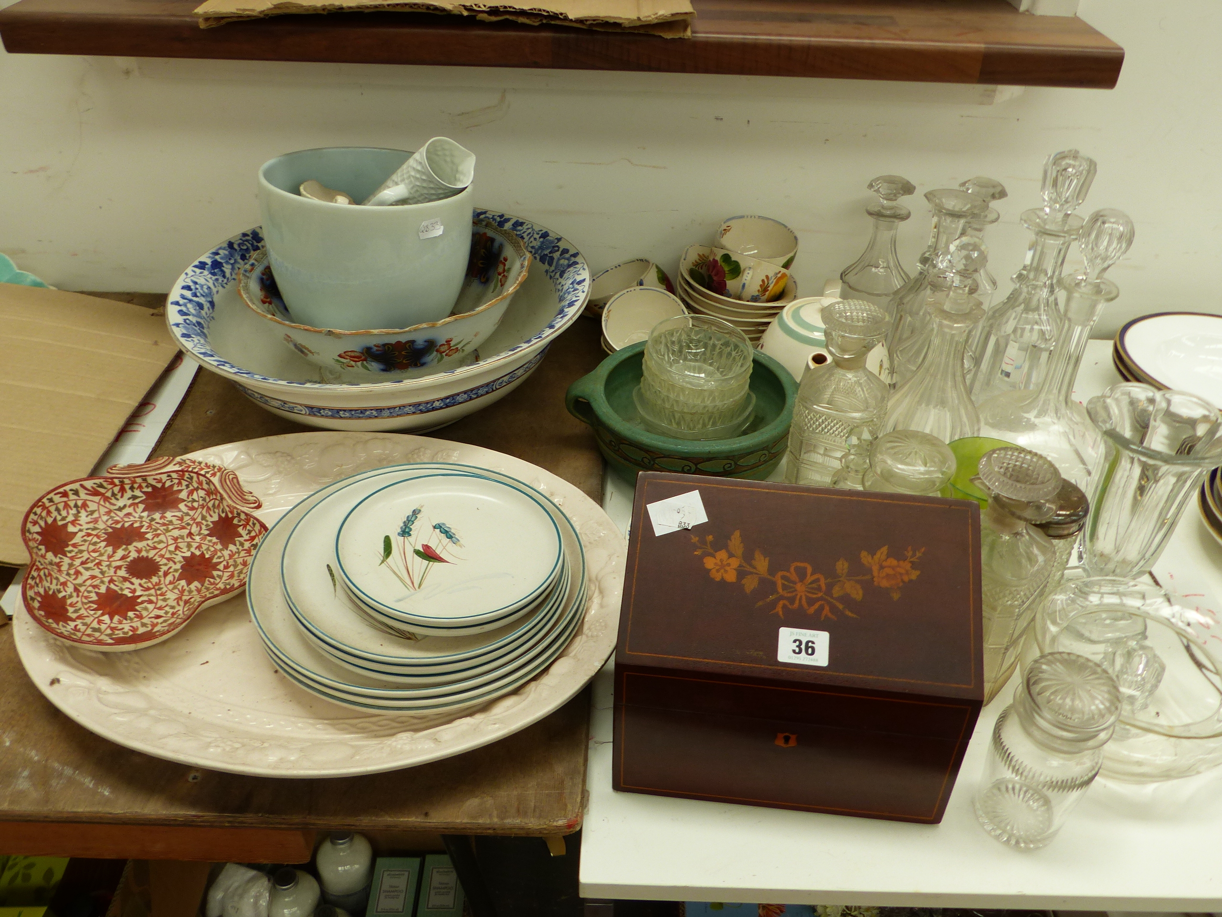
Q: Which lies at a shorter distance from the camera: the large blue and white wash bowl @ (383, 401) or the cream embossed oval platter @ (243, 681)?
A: cream embossed oval platter
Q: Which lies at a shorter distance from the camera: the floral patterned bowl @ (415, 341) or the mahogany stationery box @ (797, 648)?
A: mahogany stationery box
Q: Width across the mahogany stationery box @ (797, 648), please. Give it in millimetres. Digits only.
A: 245
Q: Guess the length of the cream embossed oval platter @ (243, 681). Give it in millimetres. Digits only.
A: 437
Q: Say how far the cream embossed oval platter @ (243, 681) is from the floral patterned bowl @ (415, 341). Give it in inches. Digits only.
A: 13.1
